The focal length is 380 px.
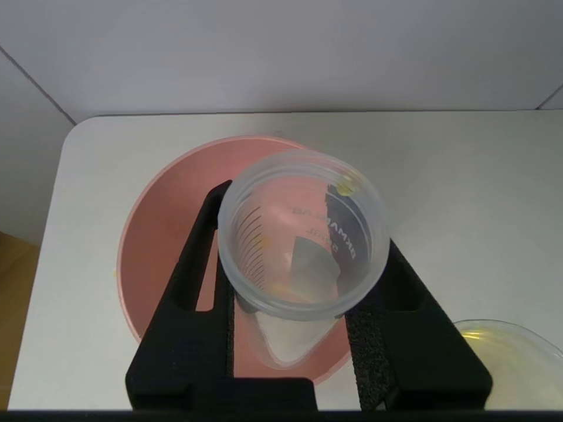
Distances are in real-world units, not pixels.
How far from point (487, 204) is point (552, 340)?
0.10 meters

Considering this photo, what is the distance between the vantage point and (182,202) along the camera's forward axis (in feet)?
0.83

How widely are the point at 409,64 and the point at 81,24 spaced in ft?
0.71

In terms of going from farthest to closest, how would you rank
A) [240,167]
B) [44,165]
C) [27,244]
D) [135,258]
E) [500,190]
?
[27,244] → [44,165] → [500,190] → [240,167] → [135,258]

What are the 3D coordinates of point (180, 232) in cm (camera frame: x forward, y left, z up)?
(26.4, 7.2, -1.5)

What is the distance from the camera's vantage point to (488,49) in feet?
0.85

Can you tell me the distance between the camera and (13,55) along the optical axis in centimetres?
24.2

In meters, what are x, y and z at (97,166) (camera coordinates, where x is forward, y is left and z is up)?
(0.320, 0.163, 0.039)

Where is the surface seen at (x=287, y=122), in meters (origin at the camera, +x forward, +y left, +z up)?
(0.328, -0.005, 0.076)

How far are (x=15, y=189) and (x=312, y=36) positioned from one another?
0.48 m

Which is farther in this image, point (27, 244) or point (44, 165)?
point (27, 244)

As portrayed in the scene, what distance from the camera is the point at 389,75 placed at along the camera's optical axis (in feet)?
0.93

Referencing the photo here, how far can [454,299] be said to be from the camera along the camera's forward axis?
287 mm

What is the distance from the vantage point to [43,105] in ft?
0.99

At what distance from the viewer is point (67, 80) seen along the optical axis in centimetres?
27.1

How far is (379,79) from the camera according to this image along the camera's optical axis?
0.29 m

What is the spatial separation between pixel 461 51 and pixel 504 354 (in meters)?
0.21

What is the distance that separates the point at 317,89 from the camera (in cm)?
29.9

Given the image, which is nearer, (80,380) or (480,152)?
(80,380)

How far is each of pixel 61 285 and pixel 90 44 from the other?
0.18 metres

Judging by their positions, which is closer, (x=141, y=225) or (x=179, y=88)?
(x=141, y=225)

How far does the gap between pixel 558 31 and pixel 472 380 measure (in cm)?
26.4

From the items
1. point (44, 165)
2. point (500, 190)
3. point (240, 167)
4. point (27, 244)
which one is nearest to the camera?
point (240, 167)
